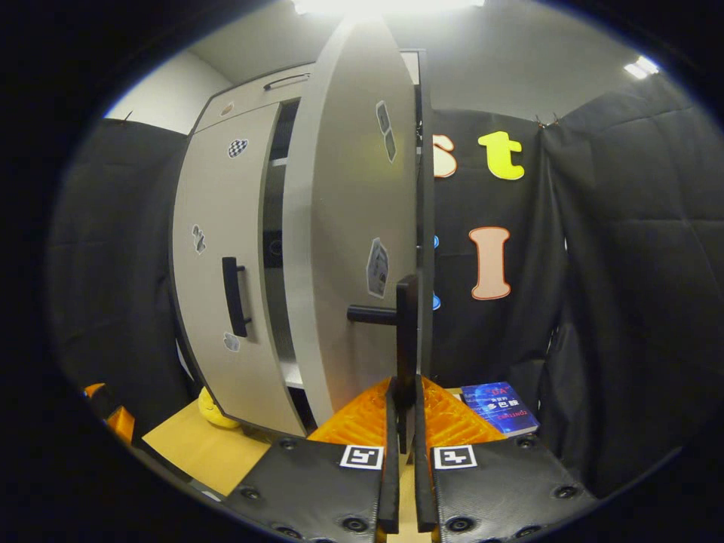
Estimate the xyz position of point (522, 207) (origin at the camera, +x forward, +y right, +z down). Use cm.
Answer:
(35.1, 28.1, -13.6)

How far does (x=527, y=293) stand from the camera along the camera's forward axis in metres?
0.367

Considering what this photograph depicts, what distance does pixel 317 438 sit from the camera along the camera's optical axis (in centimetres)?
7.5

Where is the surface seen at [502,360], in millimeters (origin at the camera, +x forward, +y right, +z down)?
(382, 266, 200)

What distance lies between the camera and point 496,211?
13.94 inches

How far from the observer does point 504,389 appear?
203 millimetres

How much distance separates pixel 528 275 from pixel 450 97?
1.338ft

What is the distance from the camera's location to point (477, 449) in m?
0.054

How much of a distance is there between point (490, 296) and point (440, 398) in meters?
0.328

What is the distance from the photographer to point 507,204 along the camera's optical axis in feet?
1.154

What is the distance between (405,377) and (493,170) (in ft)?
1.308

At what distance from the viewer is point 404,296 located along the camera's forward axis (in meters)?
0.111

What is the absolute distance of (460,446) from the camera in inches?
2.33

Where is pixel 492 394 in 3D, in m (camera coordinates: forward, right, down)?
(0.199, 0.133, 0.151)

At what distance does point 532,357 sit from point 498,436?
1.373ft

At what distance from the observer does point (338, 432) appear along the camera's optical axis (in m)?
0.081
